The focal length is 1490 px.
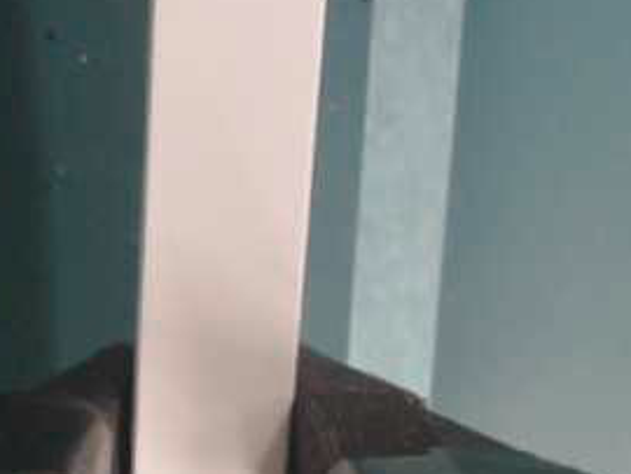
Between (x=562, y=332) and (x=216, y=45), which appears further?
(x=562, y=332)

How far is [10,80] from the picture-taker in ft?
0.659

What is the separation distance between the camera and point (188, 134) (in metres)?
0.131

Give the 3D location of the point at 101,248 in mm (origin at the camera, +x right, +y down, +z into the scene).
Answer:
(-30, 2, 206)

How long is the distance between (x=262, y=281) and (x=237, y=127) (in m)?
0.014

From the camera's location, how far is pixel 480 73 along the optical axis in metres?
0.207

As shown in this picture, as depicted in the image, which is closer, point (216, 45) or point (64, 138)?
point (216, 45)

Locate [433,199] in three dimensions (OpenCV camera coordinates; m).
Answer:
(0.016, -0.005, 0.209)

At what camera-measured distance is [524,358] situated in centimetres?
21.7

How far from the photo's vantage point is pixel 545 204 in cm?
21.2

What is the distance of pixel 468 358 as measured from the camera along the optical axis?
216 mm

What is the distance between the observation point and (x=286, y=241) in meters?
0.134

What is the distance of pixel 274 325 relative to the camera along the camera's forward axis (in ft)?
0.443

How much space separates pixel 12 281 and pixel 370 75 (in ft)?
0.188

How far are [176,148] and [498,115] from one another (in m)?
0.086

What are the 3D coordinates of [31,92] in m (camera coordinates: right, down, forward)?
(-0.039, -0.020, 0.201)

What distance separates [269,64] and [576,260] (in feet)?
0.310

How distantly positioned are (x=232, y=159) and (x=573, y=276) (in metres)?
0.094

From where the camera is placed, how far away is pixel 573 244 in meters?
0.213

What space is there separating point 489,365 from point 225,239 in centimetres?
9.2

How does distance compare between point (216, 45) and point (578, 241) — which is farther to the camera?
point (578, 241)
